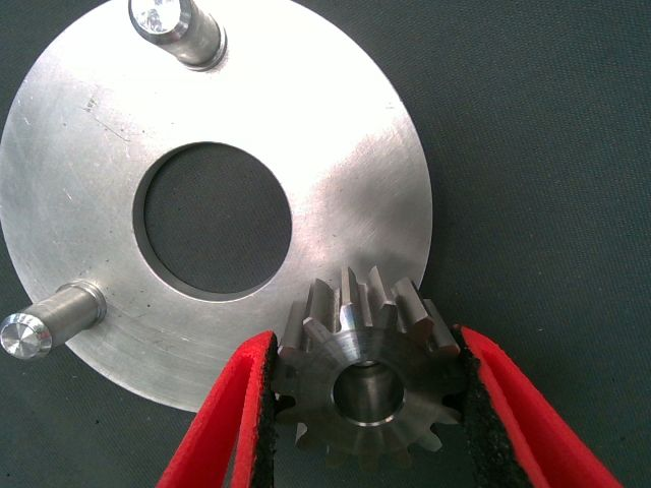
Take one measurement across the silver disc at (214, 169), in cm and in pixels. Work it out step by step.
Actual size ~ 13.0 cm
Edges: (22, 280), (381, 73)
Apparent size = sqrt((381 - 22)**2 + (280 - 73)**2) = 414 px
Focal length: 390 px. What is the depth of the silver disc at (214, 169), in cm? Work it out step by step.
Depth = focal length * actual size / apparent size = 390 * 13.0 / 414 = 12.2 cm
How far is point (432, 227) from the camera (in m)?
0.13
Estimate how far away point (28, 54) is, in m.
0.12
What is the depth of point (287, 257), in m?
0.12
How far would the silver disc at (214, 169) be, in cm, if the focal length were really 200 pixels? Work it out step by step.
Depth = focal length * actual size / apparent size = 200 * 13.0 / 414 = 6.3 cm
